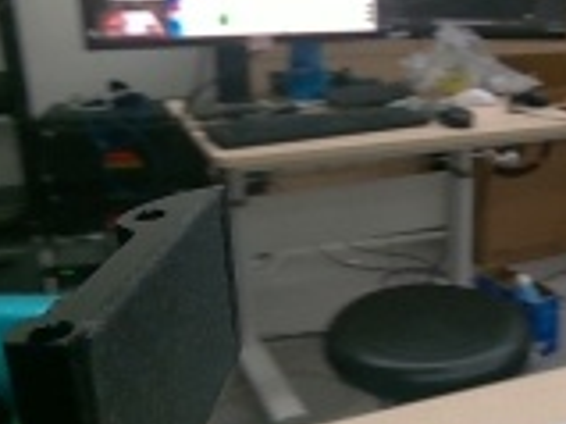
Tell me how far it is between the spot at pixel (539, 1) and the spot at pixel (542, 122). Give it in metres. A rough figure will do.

0.44 m

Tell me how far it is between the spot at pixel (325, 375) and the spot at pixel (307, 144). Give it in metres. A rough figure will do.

0.68 m

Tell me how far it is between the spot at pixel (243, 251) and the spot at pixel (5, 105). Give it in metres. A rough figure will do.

1.36 m

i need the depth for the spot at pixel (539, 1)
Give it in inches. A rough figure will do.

73 in

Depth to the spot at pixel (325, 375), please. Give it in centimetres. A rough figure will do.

191 cm

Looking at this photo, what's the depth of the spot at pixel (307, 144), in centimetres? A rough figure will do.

148 cm

